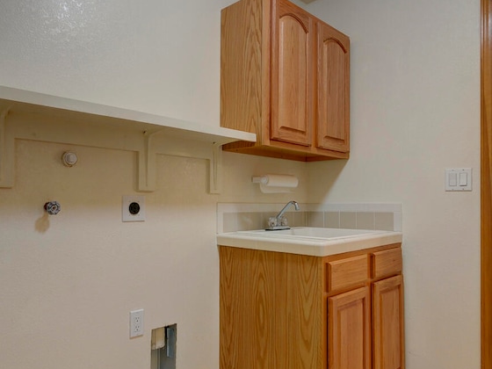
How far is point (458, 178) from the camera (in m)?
1.935
